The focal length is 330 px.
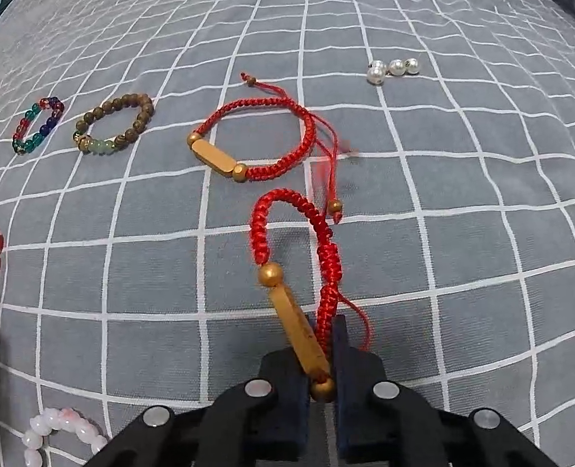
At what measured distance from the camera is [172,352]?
12.3 centimetres

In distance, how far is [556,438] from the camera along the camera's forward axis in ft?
0.291

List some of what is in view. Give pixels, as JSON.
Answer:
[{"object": "red cord bracelet", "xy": [312, 241]}]

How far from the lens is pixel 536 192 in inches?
5.65

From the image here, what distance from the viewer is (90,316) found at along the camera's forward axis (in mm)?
131

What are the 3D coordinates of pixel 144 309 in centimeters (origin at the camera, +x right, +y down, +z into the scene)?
(-6.4, 3.3, 13.1)

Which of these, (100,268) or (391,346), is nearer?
(391,346)

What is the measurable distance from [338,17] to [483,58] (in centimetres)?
13.2

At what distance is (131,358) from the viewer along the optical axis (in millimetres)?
123

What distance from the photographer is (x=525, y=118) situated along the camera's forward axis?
0.554 feet

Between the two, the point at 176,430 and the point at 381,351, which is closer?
the point at 176,430

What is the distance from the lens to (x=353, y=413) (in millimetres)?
69

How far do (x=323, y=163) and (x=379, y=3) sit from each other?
243mm

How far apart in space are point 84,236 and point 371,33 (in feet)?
0.816

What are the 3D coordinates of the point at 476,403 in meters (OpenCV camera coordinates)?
(0.077, 0.071, 0.104)

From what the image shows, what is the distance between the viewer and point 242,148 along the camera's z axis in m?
0.166

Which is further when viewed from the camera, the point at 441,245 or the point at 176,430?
the point at 441,245

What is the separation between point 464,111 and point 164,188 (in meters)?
0.181
